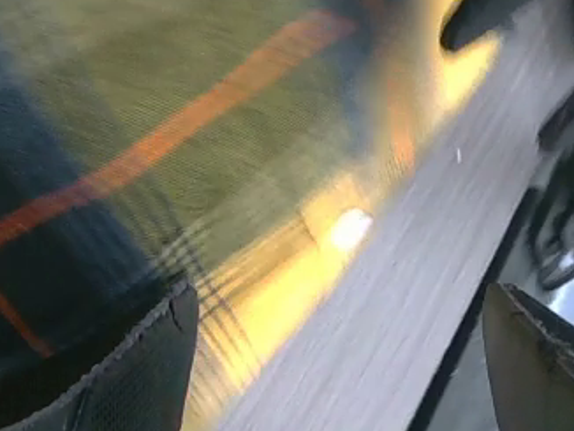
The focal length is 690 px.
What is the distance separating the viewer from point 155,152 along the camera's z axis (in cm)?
15.8

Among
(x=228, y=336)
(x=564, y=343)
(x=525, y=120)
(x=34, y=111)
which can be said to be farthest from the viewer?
(x=525, y=120)

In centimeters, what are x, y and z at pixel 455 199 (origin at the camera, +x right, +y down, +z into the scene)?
(9.8, -0.9, 39.7)

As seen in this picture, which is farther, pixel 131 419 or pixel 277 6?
pixel 277 6

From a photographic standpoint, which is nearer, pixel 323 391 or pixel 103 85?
pixel 103 85

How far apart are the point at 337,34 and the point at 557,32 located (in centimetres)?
36.7

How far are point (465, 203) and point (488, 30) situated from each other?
23.2 centimetres

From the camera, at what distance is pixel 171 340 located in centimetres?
13.0

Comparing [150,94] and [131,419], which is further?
[150,94]

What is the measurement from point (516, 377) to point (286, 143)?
0.09 meters

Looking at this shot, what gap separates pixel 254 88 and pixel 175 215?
3.8 cm

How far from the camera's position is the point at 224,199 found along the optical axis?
168 millimetres

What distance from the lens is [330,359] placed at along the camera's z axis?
31.6 centimetres

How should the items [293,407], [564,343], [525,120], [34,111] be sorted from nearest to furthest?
[564,343], [34,111], [293,407], [525,120]

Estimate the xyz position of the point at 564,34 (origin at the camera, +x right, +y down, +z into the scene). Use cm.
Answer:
(21.3, -14.0, 50.9)

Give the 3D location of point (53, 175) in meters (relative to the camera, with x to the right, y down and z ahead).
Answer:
(-0.047, -0.008, 0.146)

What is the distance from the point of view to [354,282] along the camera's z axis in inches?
12.76

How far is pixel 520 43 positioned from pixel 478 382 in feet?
0.76

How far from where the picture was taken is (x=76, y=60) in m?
0.15

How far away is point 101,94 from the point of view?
15.1 cm

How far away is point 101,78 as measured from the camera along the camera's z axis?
15.2cm

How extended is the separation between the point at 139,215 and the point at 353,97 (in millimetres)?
71

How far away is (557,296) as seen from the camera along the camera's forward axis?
57.9cm
